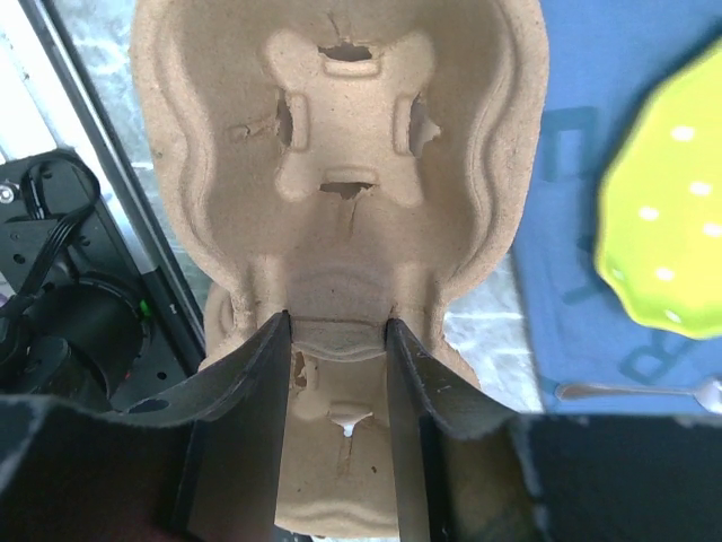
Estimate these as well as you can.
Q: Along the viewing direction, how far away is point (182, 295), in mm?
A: 283 millimeters.
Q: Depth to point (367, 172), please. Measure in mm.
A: 163 millimeters.
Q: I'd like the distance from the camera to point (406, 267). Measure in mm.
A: 143 millimeters.
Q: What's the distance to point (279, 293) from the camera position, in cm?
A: 15 centimeters.
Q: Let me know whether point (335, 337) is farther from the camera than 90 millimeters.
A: Yes.
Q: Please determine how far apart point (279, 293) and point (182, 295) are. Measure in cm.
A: 16 centimeters.
